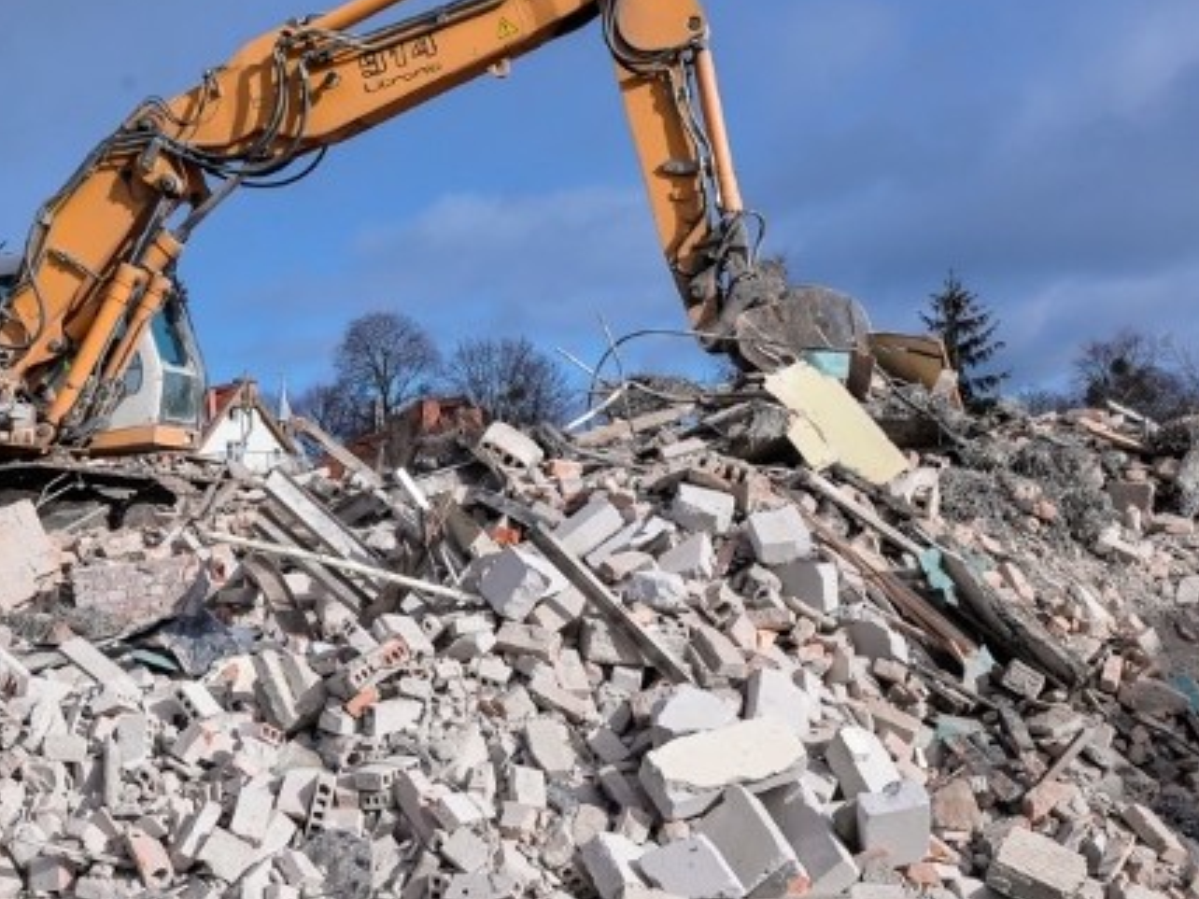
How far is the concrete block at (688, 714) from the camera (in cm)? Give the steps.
Edges: (648, 722), (736, 699)
Actual size ≈ 37.5 cm
Apparent size = sqrt((736 - 648)^2 + (722 - 699)^2) = 91 px
Focal length ≈ 1760 px
Distance from the camera = focal length * actual size / apparent size = 1760 * 37.5 / 91 = 725.3 cm
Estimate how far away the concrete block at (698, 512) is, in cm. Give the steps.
Edges: (669, 509), (735, 509)
Actual size ≈ 33.8 cm
Apparent size = 735 - 669 = 66 px
Distance from the camera = focal length * actual size / apparent size = 1760 * 33.8 / 66 = 901.3 cm
